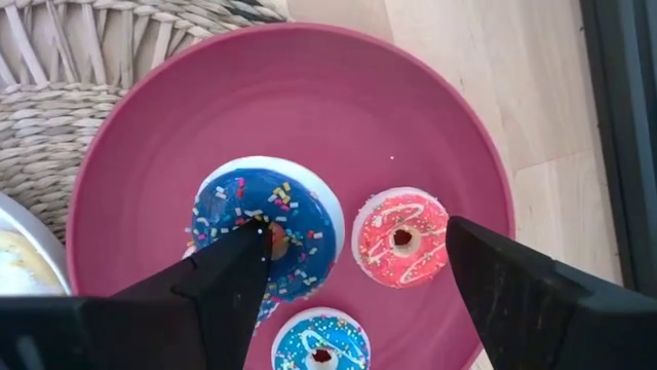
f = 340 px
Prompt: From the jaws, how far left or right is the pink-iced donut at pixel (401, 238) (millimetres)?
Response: 24 mm to the right.

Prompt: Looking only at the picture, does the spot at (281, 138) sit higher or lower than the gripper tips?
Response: The spot at (281, 138) is higher in the picture.

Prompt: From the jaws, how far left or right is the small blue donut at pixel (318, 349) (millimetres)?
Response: 16 mm to the left.

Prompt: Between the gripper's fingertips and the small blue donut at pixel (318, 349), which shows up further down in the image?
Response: The small blue donut at pixel (318, 349) is further down in the image.

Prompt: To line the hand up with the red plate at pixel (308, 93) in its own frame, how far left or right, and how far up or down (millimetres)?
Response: Move the gripper 21 mm to the left and 41 mm up.

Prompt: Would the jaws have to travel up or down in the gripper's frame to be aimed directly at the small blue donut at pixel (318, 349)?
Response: You'd move down.

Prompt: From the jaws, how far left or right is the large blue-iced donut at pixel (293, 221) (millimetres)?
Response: 21 mm to the left.

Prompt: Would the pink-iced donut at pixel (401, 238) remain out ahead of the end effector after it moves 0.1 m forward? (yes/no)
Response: No.

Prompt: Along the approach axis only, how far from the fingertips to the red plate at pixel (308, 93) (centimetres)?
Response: The red plate at pixel (308, 93): 6.5 cm.

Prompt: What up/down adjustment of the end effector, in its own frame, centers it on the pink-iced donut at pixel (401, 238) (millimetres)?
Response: Move the gripper 24 mm down.

